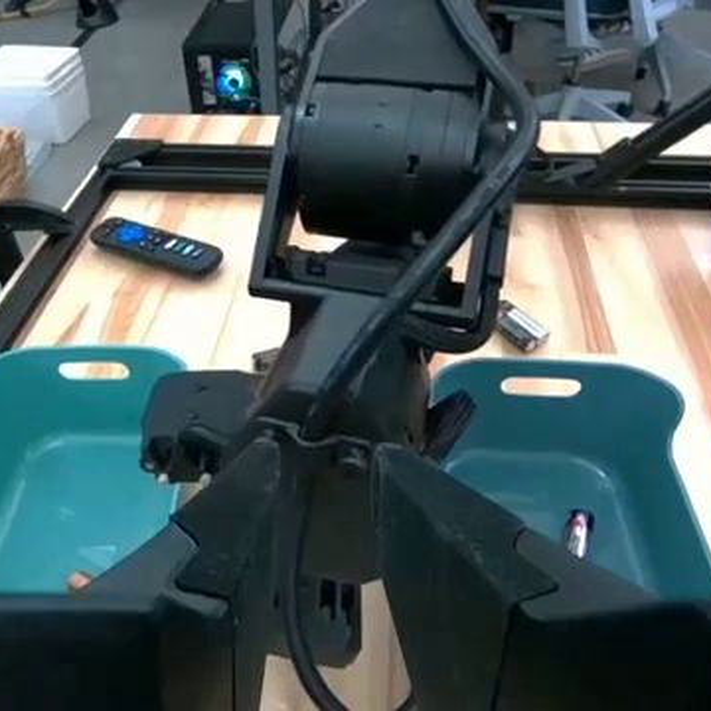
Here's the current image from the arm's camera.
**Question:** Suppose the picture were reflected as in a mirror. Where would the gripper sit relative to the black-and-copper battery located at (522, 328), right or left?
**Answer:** Right

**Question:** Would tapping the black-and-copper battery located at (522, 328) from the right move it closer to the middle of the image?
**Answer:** Yes

